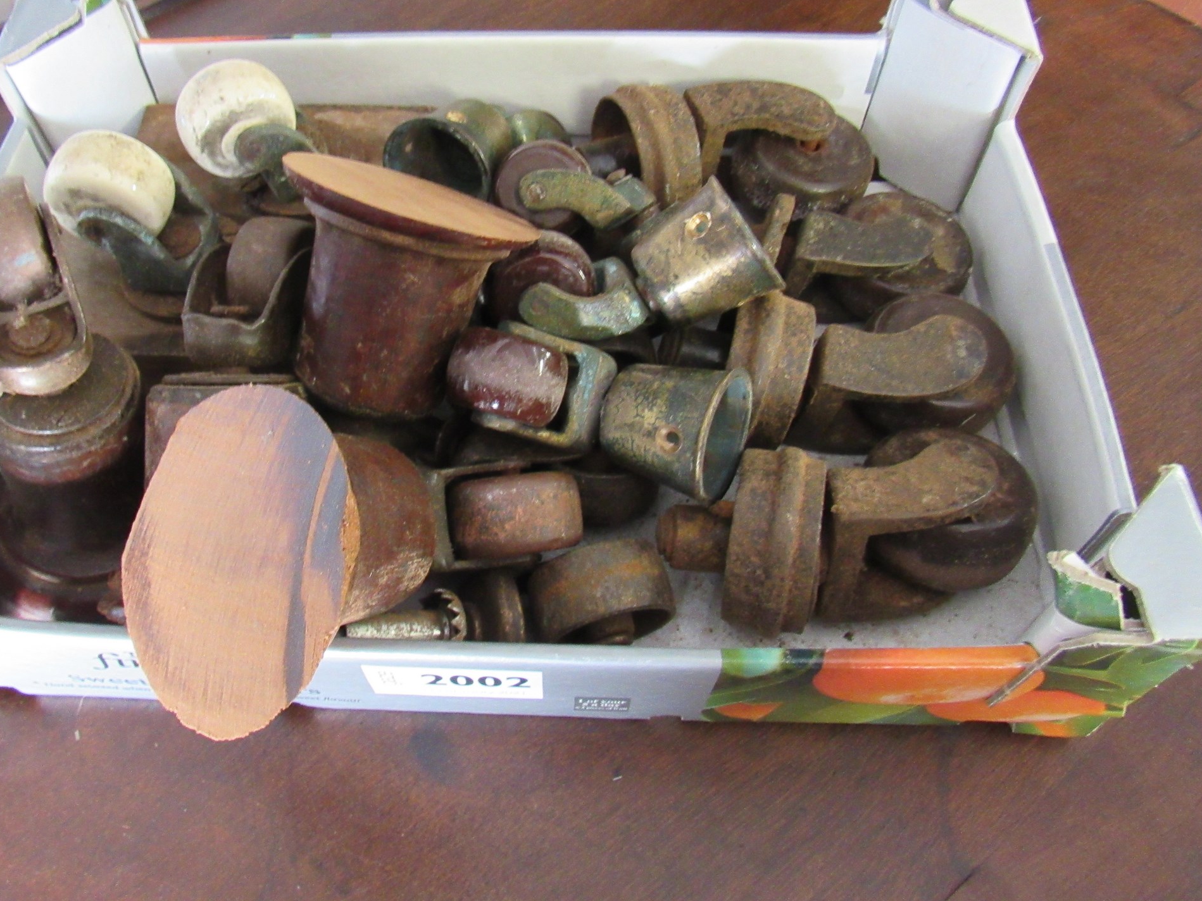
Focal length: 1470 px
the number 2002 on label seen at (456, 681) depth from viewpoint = 38.2 cm
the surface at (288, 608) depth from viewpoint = 30.8 cm
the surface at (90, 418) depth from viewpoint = 38.1 cm
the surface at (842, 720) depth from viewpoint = 39.5 cm
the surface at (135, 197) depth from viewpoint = 43.6 cm
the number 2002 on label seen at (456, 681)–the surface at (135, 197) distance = 17.2 cm
